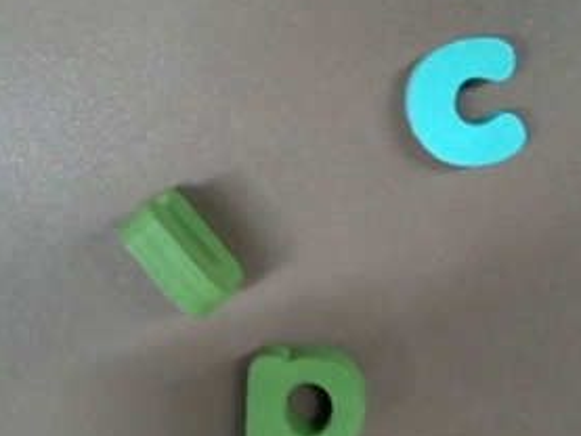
Question: The green block at (183,254) width (centimeters)? No need to be exact.
Answer: 2 cm

